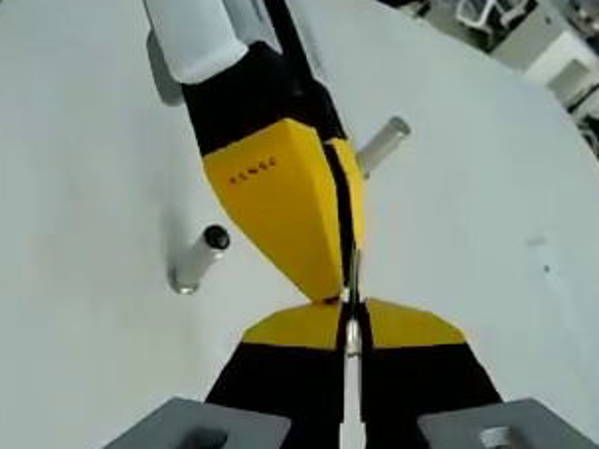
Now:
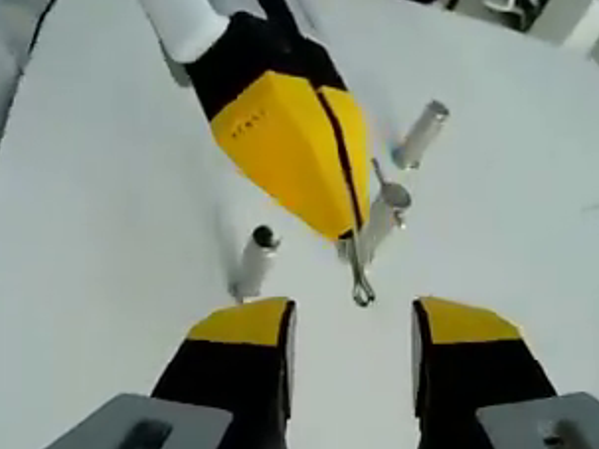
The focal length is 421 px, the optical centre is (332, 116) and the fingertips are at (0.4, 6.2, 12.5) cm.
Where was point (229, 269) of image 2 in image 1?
[170, 260]
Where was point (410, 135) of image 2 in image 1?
[367, 148]
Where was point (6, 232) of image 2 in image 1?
out of view
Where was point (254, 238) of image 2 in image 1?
[204, 236]
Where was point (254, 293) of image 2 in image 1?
[193, 286]
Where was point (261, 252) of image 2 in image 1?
[210, 251]
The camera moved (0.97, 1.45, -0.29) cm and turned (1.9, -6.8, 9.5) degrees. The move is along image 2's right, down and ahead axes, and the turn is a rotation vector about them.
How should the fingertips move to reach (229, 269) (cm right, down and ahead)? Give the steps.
In image 1: (170, 260)
Lens distortion: too large to triangulate
Depth ≈ 23.3 cm
Right of the camera ≈ -6.1 cm
Down from the camera ≈ 9.1 cm
From the fingertips = (right, down, depth) - fingertips = (-6.1, 9.1, 23.3) - (0.4, 6.2, 12.5) = (-6.5, 2.9, 10.8) cm
Would the fingertips close on that exact spot? no
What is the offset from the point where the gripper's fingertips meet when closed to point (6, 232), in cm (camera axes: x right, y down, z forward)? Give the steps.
In image 1: out of view, so can't triangulate
Depth ≈ 18.5 cm
Right of the camera ≈ -19.1 cm
Down from the camera ≈ 6.8 cm
From the fingertips = (right, down, depth) - fingertips = (-19.1, 6.8, 18.5) - (0.4, 6.2, 12.5) = (-19.5, 0.6, 6.0) cm
Would the fingertips close on that exact spot? no
